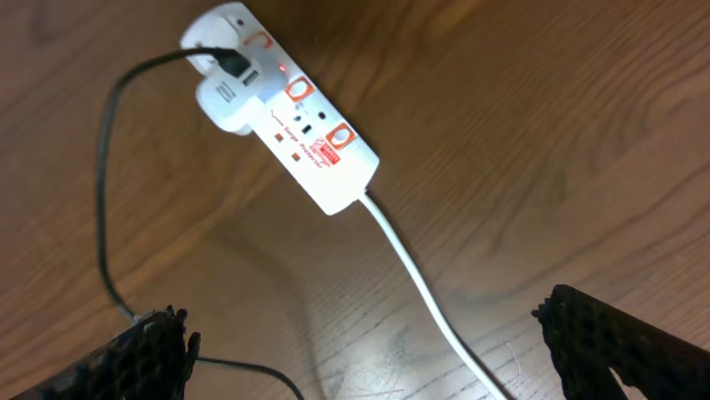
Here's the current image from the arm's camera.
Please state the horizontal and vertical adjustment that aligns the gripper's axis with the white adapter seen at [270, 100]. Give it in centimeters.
Left: 6.7 centimeters, then up: 2.3 centimeters
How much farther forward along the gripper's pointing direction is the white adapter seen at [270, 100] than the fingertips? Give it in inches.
8.7 inches
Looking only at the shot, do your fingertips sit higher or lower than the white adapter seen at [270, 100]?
Lower
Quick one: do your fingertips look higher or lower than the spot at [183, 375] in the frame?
Higher
